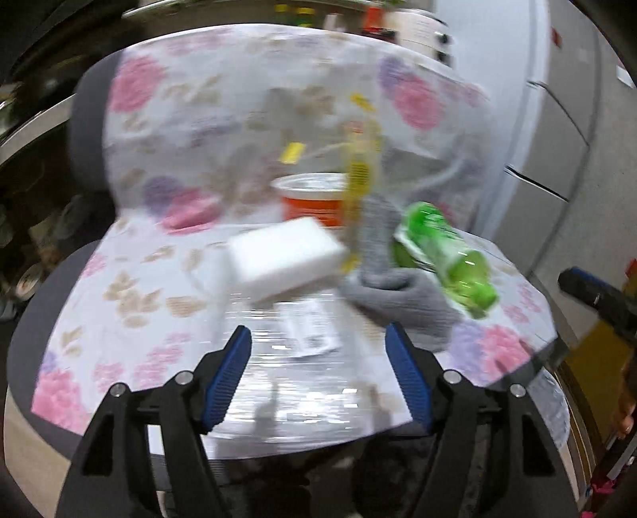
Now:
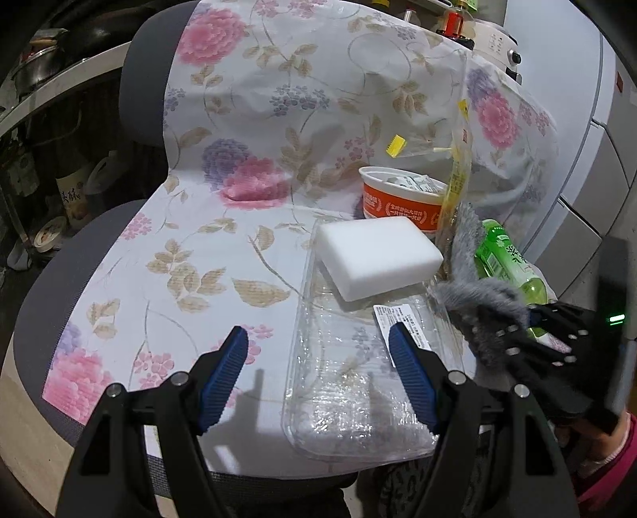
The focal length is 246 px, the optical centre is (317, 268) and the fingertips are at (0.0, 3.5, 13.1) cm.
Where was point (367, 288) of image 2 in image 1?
[266, 288]
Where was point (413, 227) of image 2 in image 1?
[315, 225]
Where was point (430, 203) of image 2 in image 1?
[342, 199]
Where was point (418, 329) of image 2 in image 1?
[324, 320]
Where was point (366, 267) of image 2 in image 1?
[263, 269]
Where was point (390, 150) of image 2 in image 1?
[285, 157]
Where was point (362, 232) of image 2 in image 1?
[263, 239]
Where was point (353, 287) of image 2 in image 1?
[254, 289]
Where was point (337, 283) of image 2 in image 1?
[240, 288]
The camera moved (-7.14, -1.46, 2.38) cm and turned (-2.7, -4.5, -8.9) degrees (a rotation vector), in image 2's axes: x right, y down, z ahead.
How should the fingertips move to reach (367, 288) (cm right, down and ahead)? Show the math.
Match in image 1: (266, 288)
Lens distortion: small
With the camera's turn undone = (266, 288) rotated by (2.7, 4.5, 8.9) degrees = (284, 270)
Parallax in x = 284 - 367 = -83 px
Pixels from centre = 284 - 317 = -33 px
Depth = (focal length * move right - pixels from centre * move ahead) / parallax = (246 * (-7.14) - (-33) * 2.38) / (-83) = (-1756.44 - (-78.54)) / (-83) = -1677.9 / (-83) = 20.2 cm
Right of the camera = (x - centre x) * depth / focal length = (367 - 317) * 20.2 / 246 = 4.1 cm
Down from the camera = (y - centre y) * depth / focal length = (288 - 268) * 20.2 / 246 = 1.6 cm
From the fingertips = (right, down, depth) - fingertips = (4.1, 1.6, 20.2) - (0.0, 3.5, 13.1) = (4.1, -1.9, 7.1) cm
Between the fingers? no
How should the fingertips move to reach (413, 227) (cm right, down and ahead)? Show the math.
Match in image 1: (315, 225)
Lens distortion: too large to triangulate
Estimated depth ~ 23.4 cm
Right of the camera ~ 9.7 cm
Down from the camera ~ -4.2 cm
From the fingertips = (right, down, depth) - fingertips = (9.7, -4.2, 23.4) - (0.0, 3.5, 13.1) = (9.7, -7.7, 10.3) cm
Between the fingers? no
